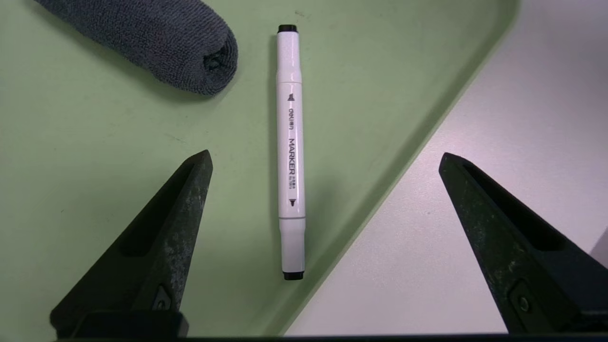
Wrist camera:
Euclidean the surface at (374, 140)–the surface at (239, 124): 87 millimeters.
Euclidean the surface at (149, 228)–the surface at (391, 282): 162 millimeters.
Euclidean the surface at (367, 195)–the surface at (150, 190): 137 millimeters.
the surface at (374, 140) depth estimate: 199 millimeters.
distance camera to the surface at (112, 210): 187 millimeters.
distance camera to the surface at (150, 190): 189 millimeters.
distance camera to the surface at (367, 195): 198 millimeters.
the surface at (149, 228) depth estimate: 82 millimeters.
